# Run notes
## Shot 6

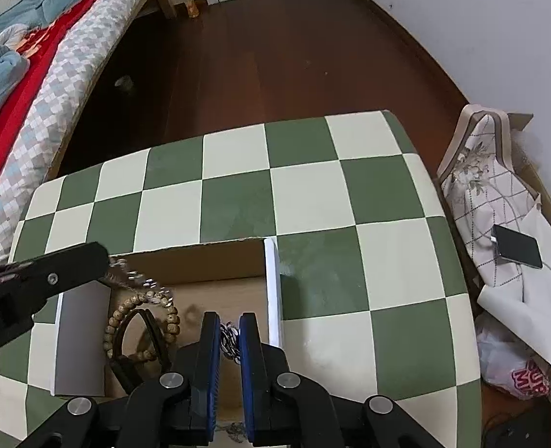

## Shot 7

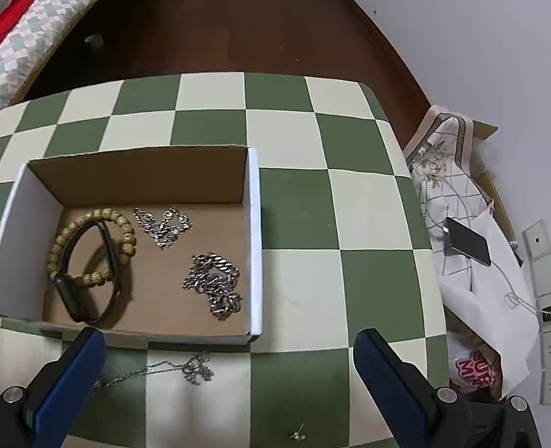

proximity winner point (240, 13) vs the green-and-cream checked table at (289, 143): The green-and-cream checked table at (289, 143).
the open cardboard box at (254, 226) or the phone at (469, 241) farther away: The phone.
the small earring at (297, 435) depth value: 178 mm.
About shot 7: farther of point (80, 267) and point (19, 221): Point (80, 267).
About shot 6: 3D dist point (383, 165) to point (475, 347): 207 mm.
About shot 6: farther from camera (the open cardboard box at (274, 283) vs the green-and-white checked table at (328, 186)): The green-and-white checked table.
